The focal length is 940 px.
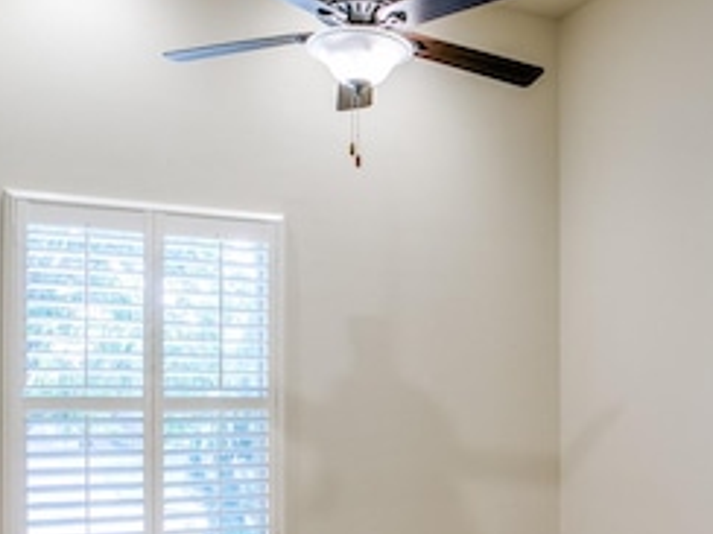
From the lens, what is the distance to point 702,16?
14.2 feet

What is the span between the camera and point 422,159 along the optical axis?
4.94 meters

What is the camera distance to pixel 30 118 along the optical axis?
4263mm

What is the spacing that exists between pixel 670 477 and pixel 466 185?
1.86 metres

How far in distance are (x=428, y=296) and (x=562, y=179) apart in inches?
42.5

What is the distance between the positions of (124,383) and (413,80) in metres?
2.12

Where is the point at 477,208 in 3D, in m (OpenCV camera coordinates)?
(0.66, -0.30, 5.05)

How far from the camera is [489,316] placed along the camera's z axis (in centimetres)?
499

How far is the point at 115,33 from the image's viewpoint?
445 cm

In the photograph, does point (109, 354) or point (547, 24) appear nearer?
point (109, 354)

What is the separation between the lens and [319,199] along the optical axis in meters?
4.69

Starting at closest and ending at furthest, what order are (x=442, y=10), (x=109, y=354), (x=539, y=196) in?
(x=442, y=10)
(x=109, y=354)
(x=539, y=196)

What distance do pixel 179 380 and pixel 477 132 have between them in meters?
2.06

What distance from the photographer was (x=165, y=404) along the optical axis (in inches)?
165

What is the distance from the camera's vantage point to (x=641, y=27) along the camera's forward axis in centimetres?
474

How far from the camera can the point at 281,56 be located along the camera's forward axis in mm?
4703

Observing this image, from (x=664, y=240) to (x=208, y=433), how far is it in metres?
2.32

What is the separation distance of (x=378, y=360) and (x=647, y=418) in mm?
1365

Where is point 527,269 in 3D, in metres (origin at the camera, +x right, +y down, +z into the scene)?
(0.95, 0.02, 5.13)

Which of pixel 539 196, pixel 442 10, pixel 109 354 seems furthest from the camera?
pixel 539 196

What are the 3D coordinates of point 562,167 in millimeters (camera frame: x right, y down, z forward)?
(1160, -543, 5257)

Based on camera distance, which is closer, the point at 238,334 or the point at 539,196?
the point at 238,334

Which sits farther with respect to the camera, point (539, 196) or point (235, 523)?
point (539, 196)
